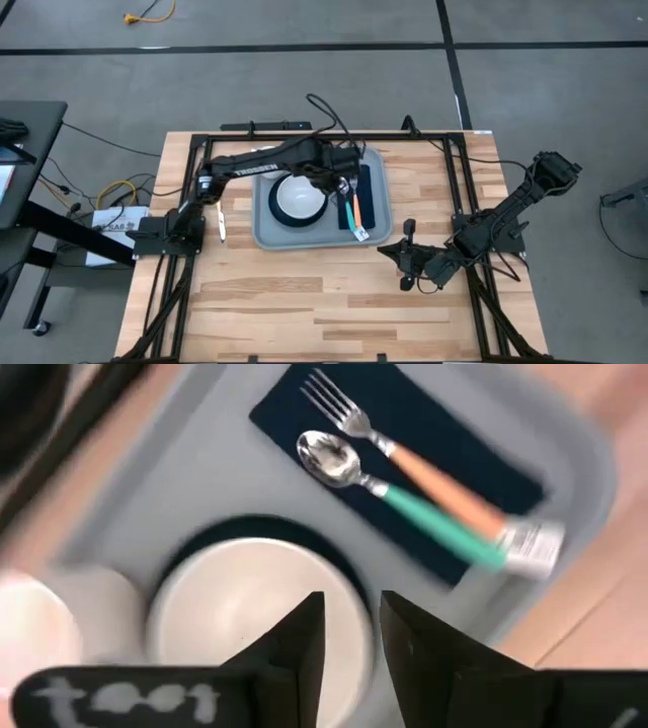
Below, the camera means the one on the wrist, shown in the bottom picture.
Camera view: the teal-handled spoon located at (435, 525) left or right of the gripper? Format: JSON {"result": "right"}
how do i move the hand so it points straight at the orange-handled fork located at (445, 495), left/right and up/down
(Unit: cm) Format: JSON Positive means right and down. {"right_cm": 8.9, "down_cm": -0.4}
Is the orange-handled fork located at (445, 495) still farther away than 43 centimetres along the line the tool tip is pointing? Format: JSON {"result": false}
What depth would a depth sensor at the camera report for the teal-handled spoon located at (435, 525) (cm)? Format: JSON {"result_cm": 27.7}
